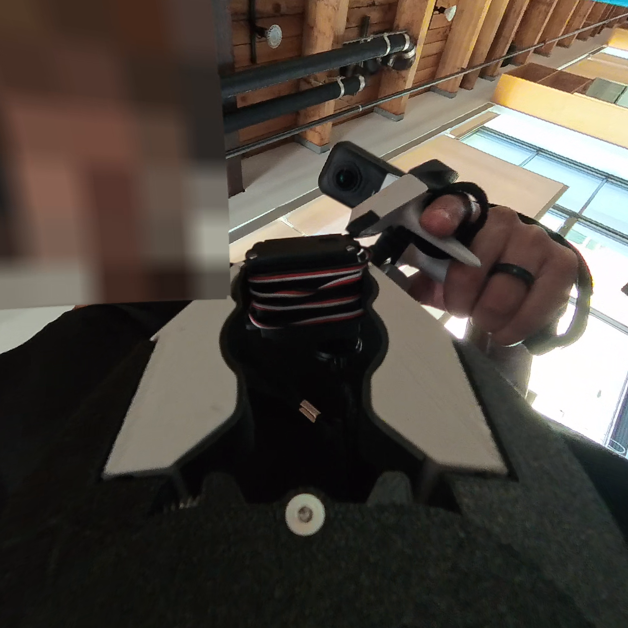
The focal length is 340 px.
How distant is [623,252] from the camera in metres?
3.042

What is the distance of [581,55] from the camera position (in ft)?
15.956

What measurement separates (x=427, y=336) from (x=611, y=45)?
24.144 feet

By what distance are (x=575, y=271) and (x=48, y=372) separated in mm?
394

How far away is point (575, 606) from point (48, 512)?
0.078 m

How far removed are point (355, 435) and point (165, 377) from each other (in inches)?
6.83

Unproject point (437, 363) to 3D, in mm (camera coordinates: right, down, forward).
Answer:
(31, 12, 85)

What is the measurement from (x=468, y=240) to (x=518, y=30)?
6866 mm

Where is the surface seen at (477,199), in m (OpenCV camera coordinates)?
(0.096, -0.067, 0.198)

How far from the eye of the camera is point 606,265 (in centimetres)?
289.7

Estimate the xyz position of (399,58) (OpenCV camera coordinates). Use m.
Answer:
(0.764, -2.283, 2.929)

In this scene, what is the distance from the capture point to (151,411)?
0.073m

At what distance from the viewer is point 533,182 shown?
124.51 inches

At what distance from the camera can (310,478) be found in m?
0.225

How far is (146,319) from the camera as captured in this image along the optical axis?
0.327 meters

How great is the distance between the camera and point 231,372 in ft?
0.268

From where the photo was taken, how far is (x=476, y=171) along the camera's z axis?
3190 mm
